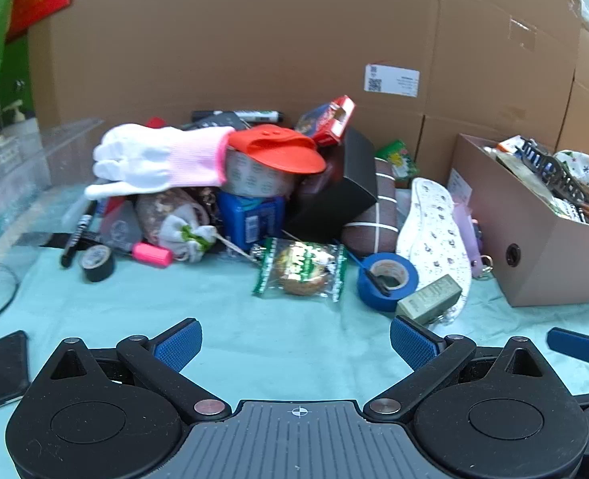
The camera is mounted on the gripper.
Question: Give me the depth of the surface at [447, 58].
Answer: Around 33.6 cm

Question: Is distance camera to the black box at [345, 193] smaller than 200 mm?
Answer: No

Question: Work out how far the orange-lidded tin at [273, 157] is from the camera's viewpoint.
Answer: Around 27.2 cm

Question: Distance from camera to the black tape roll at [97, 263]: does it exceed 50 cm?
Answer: No

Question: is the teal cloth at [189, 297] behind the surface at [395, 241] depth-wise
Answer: No

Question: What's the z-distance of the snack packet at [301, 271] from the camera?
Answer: Around 26.4 cm

